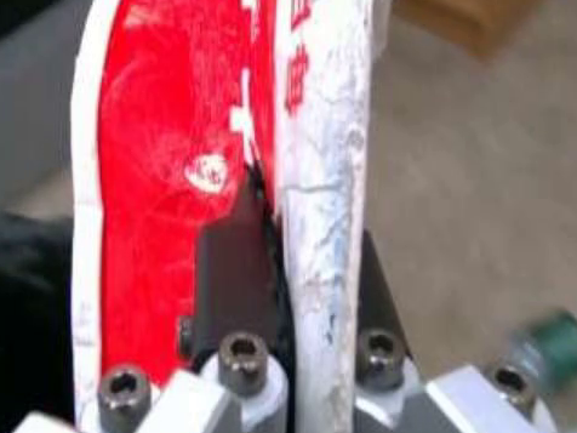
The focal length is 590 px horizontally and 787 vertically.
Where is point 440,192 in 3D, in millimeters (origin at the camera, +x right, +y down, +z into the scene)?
(220, -27, 900)

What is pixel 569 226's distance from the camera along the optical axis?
33.55 inches

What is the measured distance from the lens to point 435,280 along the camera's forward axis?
815 millimetres

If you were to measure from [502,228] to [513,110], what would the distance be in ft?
0.642

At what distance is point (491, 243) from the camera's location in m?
0.845

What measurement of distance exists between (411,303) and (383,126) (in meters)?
0.270

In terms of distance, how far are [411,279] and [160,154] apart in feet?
2.318

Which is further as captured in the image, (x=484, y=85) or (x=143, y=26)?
(x=484, y=85)

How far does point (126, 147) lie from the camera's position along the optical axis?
0.144m

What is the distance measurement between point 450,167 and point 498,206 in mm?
85

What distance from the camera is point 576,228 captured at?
849 mm

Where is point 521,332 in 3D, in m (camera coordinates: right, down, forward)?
(0.265, 0.100, 0.716)

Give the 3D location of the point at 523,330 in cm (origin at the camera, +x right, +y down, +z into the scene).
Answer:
(26.6, 9.8, 71.6)

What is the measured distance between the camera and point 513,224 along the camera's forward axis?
85.8 centimetres

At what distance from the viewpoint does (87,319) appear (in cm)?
14.0

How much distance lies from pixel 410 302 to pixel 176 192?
0.684m

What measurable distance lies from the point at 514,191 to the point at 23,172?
74.9 cm

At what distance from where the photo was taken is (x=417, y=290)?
2.656 feet

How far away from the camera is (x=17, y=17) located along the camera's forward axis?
0.850 metres
